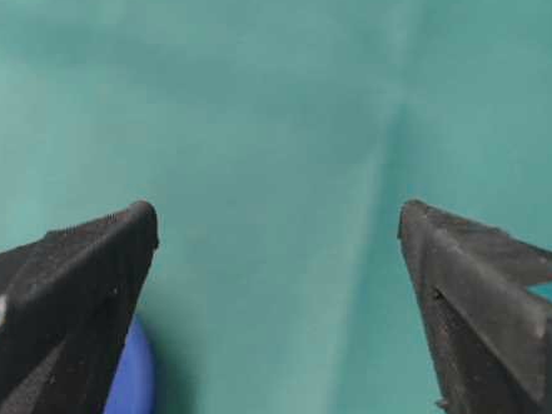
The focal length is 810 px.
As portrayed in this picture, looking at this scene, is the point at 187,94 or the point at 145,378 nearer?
the point at 145,378

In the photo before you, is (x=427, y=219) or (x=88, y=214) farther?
(x=88, y=214)

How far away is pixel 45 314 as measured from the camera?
0.340ft

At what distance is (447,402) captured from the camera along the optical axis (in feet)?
0.409

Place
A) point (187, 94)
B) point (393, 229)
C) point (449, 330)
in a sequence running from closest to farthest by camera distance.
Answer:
point (449, 330), point (393, 229), point (187, 94)

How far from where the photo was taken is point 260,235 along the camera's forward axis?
27.9 cm

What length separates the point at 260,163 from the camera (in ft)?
0.943

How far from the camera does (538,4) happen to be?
29.8 centimetres

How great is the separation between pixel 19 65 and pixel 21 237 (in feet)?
0.223

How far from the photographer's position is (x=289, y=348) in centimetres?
26.6

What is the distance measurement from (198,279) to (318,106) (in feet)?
0.247

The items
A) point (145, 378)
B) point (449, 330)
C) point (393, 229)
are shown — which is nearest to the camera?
point (449, 330)

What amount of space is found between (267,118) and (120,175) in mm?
56

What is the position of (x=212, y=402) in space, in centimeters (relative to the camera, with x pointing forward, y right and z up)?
(26.2, -2.0, -6.3)

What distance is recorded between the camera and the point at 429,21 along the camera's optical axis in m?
0.300

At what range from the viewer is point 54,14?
31.4cm

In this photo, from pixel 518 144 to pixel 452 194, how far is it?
3.0cm

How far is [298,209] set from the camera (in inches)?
11.05

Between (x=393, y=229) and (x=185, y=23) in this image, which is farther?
(x=185, y=23)

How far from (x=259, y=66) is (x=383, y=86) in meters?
0.046

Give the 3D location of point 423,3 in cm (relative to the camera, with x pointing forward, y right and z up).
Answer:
(30.3, 5.5, 7.7)

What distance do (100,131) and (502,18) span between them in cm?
15.3

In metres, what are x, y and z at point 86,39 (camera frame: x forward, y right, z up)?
(0.309, -0.071, 0.063)
